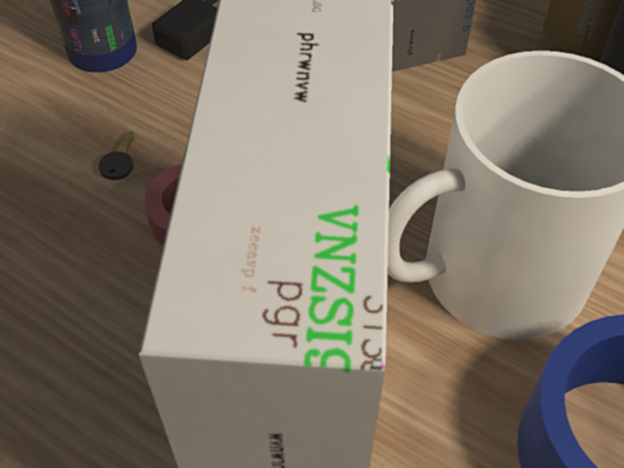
[request] Between the key at (118,161) and the mug at (508,224), which is further from where the shot was taken? Return JSON.
[reply] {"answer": "key"}
[request] Between the charger at (185,27) and pixel (387,407), which is further from where the shot was taken? Return JSON.
[reply] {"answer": "charger at (185,27)"}
[request] Between pixel (586,38) and pixel (472,423), which is further from where the shot was taken? Return JSON.
[reply] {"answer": "pixel (586,38)"}
